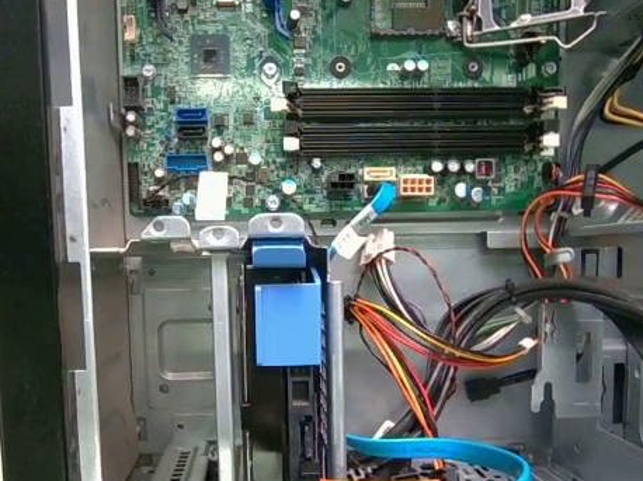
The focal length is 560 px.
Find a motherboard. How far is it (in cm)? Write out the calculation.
Position in the image: (316, 82)
Edges: (122, 90), (556, 90)
Size in pixels = 556 − 122 = 434 px
Real size ≈ 23.6 cm
Distance = focal length × real size / size in pixels = 560 × 23.6 / 434 = 30.5 cm
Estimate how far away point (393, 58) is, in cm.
30.8
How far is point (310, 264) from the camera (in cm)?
18.1
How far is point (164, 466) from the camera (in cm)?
29.6
